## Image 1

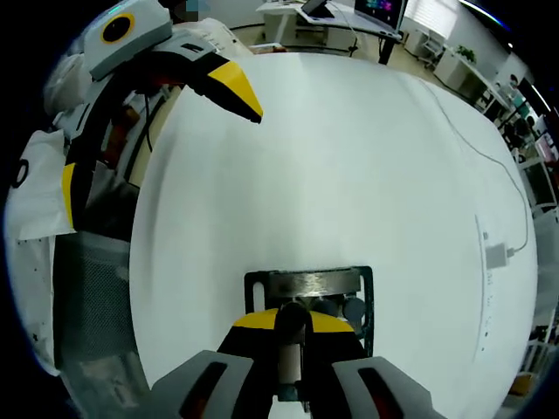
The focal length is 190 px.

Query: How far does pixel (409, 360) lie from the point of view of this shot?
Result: From the lens, pixel (409, 360) is about 15.3 cm away.
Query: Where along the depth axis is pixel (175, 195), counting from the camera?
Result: Along the camera's viewing axis, pixel (175, 195) is 21.3 cm out.
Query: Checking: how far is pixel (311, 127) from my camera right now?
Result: The distance between the camera and pixel (311, 127) comes out to 24.1 cm.
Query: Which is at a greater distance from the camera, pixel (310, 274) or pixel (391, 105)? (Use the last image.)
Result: Between pixel (310, 274) and pixel (391, 105), the more distant from the lens is pixel (391, 105).
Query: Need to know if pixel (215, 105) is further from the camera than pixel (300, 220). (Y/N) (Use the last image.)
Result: Y
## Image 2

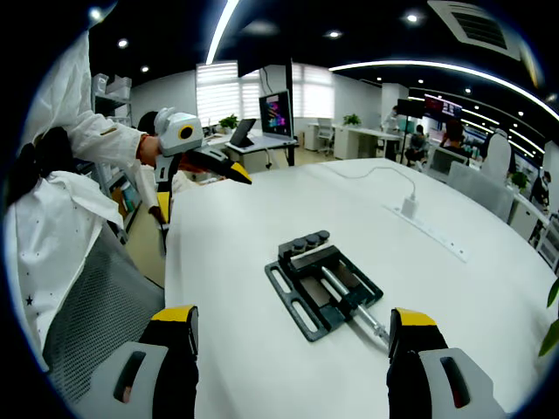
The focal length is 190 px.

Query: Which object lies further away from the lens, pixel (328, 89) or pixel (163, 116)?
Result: In this photo, of pixel (328, 89) and pixel (163, 116), the more distant one is pixel (328, 89).
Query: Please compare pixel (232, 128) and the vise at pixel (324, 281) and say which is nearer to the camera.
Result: Measured from the camera, the closer of pixel (232, 128) and the vise at pixel (324, 281) is the vise at pixel (324, 281).
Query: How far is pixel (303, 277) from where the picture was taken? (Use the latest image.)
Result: The camera is separated from pixel (303, 277) by 25.7 cm.
